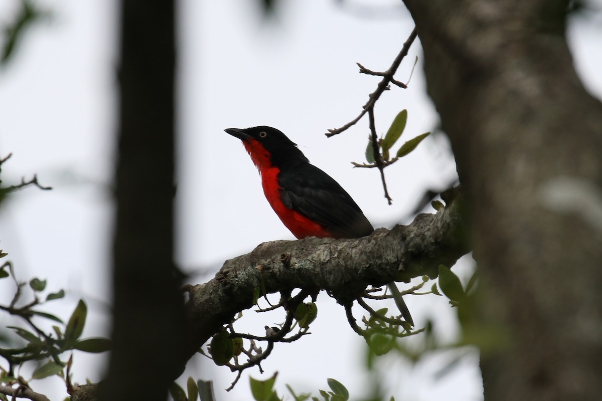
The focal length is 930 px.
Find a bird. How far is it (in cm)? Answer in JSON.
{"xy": [305, 192], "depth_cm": 69.7}
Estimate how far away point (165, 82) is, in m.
0.31
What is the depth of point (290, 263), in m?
0.49
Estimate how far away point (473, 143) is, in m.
0.30
